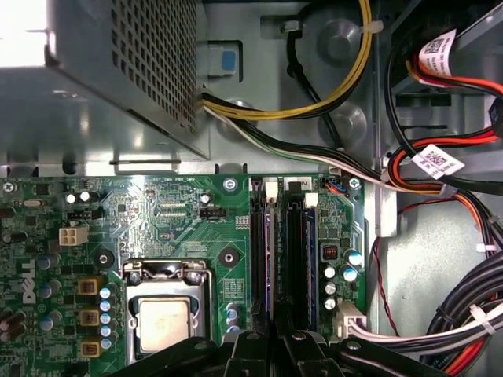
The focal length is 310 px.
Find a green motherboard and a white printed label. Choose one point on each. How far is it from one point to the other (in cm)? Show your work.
Green motherboard: at (107, 257), depth: about 18.4 cm
White printed label: at (435, 161), depth: about 11.2 cm
Difference across the image: about 16.0 cm
Depth difference = 18.4 - 11.2 = 7.2 cm
Straight-line distance = sqrt(difference across the image^2 + depth difference^2) = sqrt(16.0^2 + 7.2^2) = 17.5 cm
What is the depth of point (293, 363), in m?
0.093
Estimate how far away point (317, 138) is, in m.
0.191
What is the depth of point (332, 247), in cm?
17.8
